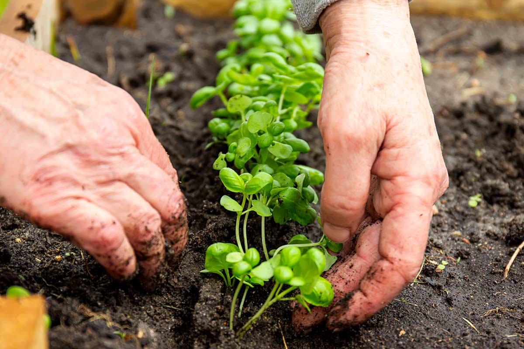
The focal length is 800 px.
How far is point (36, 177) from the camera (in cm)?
33.6
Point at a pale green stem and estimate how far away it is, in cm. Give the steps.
Position in the image: (264, 307)
Edge pixels: (236, 336), (291, 286)
Size in the image = sqrt((291 - 236)^2 + (336 - 286)^2) = 74 px
Actual size: about 3.5 cm
Distance from the camera = focal length * actual size / size in the image = 800 * 3.5 / 74 = 37.8 cm
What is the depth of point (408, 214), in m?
0.362
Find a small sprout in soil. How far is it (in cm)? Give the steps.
Position in the image: (149, 87)
Edge pixels: (146, 117), (153, 55)
Size in the image = sqrt((153 - 146)^2 + (117 - 55)^2) = 62 px
Actual size: about 3.6 cm
Distance from the camera = focal length * actual size / size in the image = 800 * 3.6 / 62 = 46.5 cm
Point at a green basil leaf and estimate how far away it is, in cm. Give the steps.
Position in the image: (218, 256)
Edge pixels: (206, 269), (230, 244)
Size in the image = sqrt((230 - 206)^2 + (269 - 244)^2) = 35 px
Actual size: about 1.7 cm
Distance from the camera = focal length * actual size / size in the image = 800 * 1.7 / 35 = 38.9 cm
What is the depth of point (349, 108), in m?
0.363
